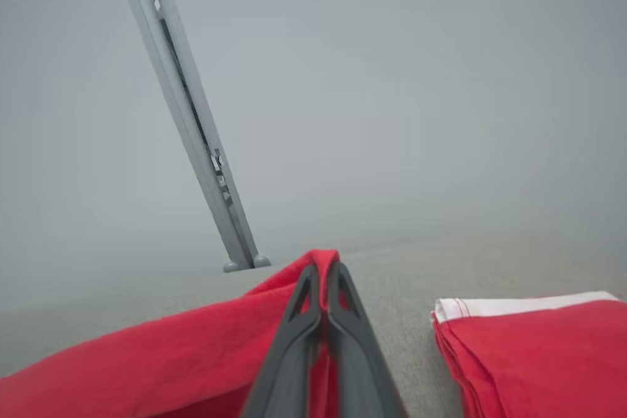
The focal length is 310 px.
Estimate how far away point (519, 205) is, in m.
0.64
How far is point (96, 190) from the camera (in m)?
0.68
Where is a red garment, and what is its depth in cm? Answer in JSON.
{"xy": [576, 376], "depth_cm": 16.3}
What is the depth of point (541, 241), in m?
0.38
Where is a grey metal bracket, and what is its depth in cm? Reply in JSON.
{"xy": [156, 15], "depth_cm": 52.5}
